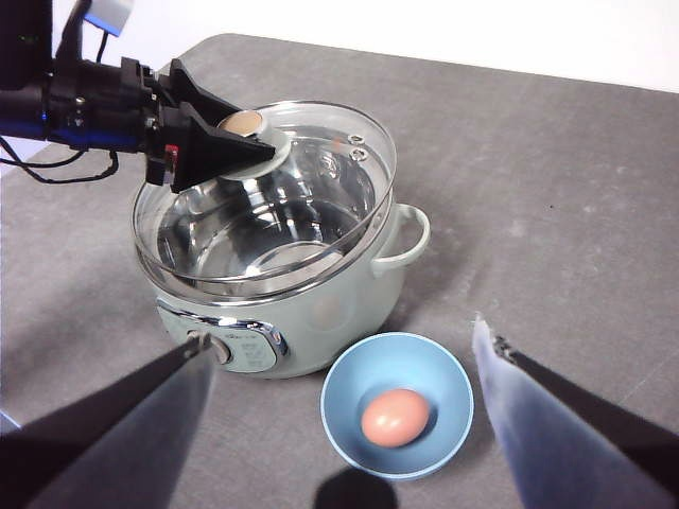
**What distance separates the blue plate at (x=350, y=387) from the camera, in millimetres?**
418 mm from the camera.

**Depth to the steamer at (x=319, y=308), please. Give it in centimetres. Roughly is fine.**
About 38 cm from the camera.

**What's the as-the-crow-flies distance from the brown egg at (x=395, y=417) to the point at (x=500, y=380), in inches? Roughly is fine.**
11 in or so.

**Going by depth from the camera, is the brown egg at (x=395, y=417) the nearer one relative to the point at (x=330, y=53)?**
Yes

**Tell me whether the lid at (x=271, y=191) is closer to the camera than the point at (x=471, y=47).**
Yes

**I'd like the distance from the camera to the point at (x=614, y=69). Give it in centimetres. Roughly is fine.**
That's 69 cm.

